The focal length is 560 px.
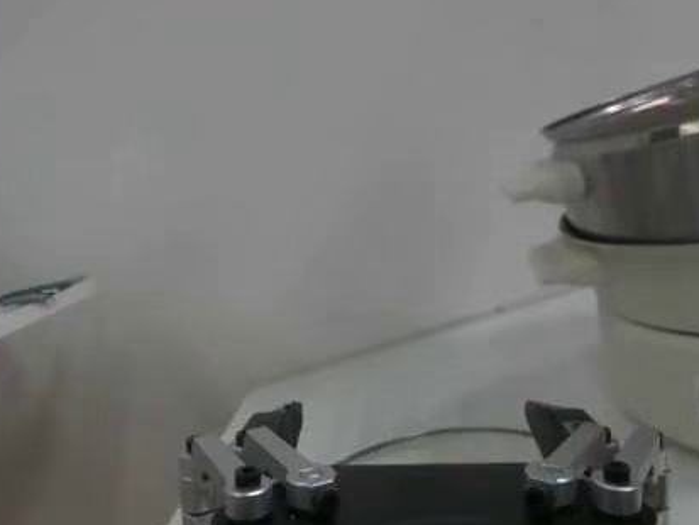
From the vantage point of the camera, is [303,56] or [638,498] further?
[303,56]

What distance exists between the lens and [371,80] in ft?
2.18

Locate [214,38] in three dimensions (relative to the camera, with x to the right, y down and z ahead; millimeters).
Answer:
(-159, -265, 677)

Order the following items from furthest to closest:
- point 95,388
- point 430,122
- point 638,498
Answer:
point 95,388 → point 430,122 → point 638,498

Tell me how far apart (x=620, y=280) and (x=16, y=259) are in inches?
29.58

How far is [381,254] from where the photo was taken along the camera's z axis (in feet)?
2.33

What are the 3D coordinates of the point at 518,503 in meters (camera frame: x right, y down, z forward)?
(0.047, 0.067, 0.148)

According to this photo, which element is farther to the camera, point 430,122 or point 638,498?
point 430,122

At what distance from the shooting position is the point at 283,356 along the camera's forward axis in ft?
2.48

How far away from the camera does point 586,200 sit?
347mm

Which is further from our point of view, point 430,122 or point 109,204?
point 109,204

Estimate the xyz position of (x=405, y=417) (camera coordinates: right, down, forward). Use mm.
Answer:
(54, 148, 526)

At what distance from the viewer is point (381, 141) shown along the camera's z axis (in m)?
0.68

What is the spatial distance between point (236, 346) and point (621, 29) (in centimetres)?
61.3

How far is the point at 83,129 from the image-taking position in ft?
2.36

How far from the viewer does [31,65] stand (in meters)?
0.71

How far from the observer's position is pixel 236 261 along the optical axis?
0.73 meters

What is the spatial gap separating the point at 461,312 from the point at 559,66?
0.32m

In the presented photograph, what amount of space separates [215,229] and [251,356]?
17.7 centimetres

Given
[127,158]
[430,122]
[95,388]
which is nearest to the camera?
[430,122]

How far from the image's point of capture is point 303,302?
735 millimetres

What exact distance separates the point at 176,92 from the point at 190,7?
3.85 inches

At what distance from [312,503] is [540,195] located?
0.27m
